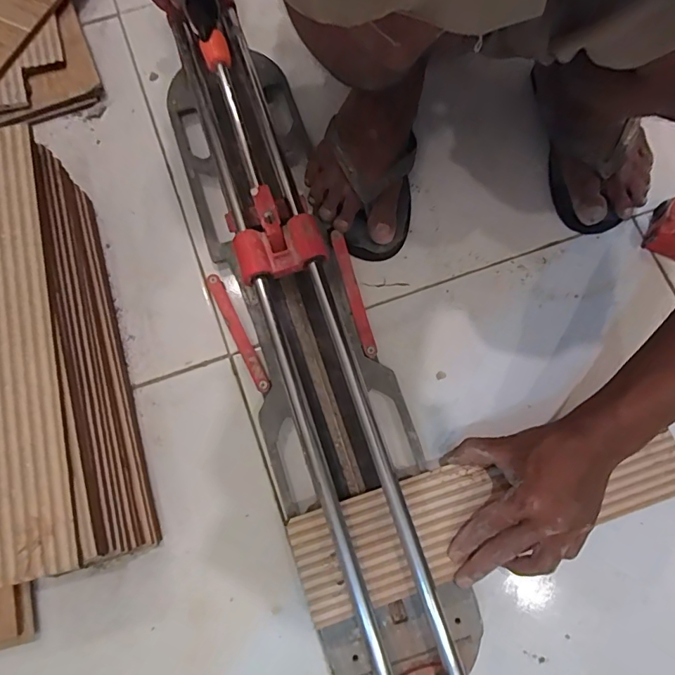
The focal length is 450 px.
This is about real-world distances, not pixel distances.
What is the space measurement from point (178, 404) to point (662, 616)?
534 millimetres

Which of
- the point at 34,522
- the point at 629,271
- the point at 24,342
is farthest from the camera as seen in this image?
the point at 629,271

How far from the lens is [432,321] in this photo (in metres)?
0.513

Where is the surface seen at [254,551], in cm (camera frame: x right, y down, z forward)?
(-8.3, 21.7, 43.9)

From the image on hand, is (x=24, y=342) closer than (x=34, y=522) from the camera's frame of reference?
No

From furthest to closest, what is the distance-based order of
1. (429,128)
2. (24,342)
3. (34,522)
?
(429,128), (24,342), (34,522)

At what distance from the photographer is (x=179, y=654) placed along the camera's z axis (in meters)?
0.410

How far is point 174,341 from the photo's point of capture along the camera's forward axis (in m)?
0.516

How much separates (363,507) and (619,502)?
0.833 ft

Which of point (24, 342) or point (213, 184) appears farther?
point (213, 184)

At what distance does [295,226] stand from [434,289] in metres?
0.177

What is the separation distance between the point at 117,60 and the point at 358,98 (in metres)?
0.337

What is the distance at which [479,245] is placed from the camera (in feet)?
1.774

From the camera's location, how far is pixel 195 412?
492 mm

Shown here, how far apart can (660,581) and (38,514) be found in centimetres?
56.6

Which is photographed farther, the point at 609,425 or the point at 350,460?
the point at 350,460

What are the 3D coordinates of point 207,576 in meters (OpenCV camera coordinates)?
(-0.129, 0.239, 0.432)

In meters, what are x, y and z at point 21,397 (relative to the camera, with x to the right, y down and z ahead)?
(-0.254, 0.051, 0.369)

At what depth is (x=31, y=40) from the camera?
0.601 metres

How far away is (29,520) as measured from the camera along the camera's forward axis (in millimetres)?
338

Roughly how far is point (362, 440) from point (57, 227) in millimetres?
354

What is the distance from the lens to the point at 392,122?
1.728ft

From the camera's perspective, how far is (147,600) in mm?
425
